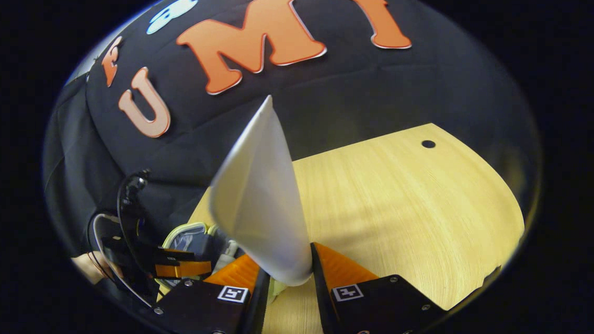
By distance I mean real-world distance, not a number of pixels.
point <196, 82> → point <330, 124> length ... 45.0 cm
d(point <266, 227>, the white tube at <260, 198>) ... 1.6 cm
distance camera to the white tube at <260, 198> ... 6.9 cm
closer to viewer point <182, 151> vs point <334, 209> ... Point <334, 209>
distance camera to point <196, 82> ... 36.8 cm
range to point <414, 191> ... 35.4 cm
